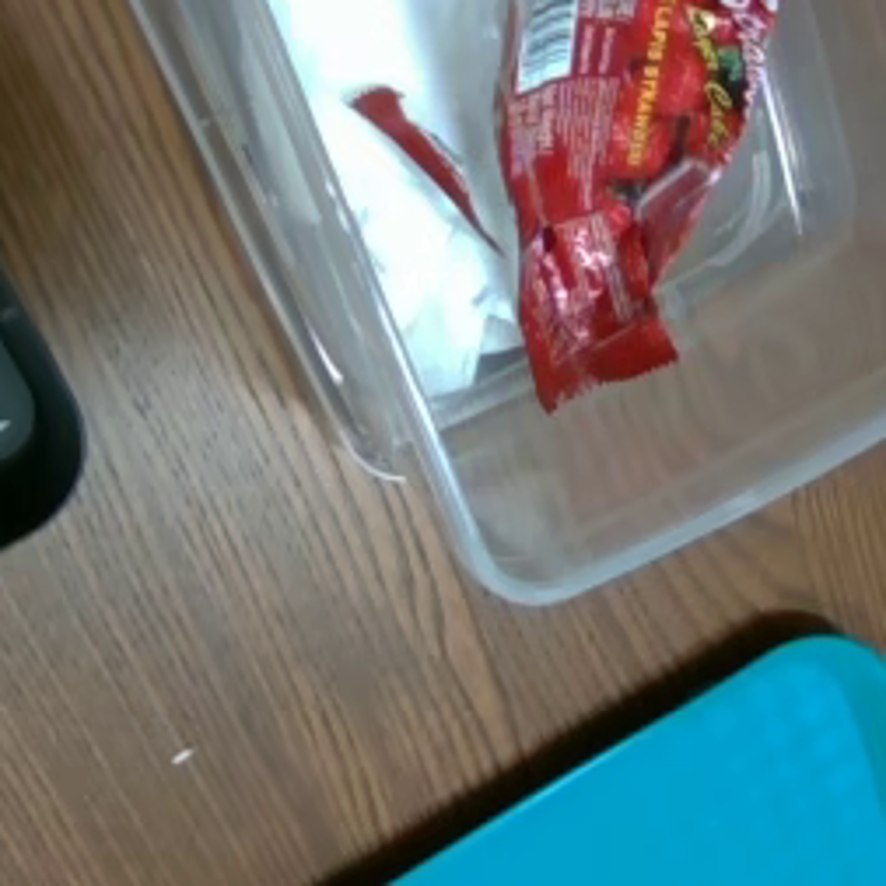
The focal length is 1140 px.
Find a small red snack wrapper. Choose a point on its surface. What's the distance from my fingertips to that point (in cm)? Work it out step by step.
Where the fingertips would meet: pixel (418, 852), depth ≈ 9.5 cm
Small red snack wrapper: pixel (646, 5), depth ≈ 26.7 cm
Ahead = object depth - fingertip depth = 26.7 - 9.5 = 17.2 cm
Right of the fingertips ≈ 5.2 cm
Down from the fingertips ≈ -13.8 cm
Straight-line distance = √(ahead² + right² + down²) = √(17.2² + 5.2² + (-13.8)²) = 22.7 cm
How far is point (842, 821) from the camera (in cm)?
44.3
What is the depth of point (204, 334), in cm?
31.5
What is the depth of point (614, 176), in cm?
28.8
